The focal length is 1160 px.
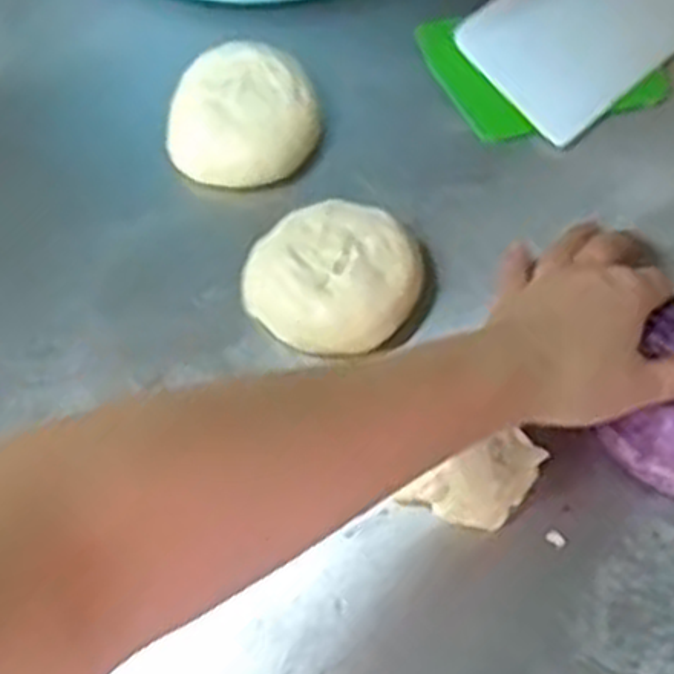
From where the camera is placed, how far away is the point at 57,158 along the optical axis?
0.68m

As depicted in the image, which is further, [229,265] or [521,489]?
[229,265]

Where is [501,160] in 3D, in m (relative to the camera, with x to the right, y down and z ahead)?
(0.090, -0.096, 0.654)

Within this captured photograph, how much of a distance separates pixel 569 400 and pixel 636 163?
0.733 ft

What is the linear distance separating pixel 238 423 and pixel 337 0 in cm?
41.6

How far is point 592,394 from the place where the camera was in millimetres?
493

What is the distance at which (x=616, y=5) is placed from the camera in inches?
27.72

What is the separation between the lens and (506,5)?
2.315 ft

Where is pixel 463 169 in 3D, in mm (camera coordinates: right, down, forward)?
(69, -91, 651)

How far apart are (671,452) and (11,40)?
0.46 meters

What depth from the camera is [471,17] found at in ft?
2.30

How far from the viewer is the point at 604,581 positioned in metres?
0.54

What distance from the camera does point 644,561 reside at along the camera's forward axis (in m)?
0.54

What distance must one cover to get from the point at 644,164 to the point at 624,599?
0.25 metres

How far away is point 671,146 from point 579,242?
137 millimetres

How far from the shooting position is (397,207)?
647mm

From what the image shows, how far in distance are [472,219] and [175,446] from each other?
0.34 m

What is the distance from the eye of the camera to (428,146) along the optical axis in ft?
2.16

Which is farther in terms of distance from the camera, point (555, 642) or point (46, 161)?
point (46, 161)

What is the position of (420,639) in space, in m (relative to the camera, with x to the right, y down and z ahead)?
(0.039, 0.140, 0.527)

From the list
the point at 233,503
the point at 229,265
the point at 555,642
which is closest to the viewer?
the point at 233,503

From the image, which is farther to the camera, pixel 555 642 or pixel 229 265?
pixel 229 265

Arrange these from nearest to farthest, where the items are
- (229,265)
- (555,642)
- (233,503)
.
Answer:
(233,503)
(555,642)
(229,265)
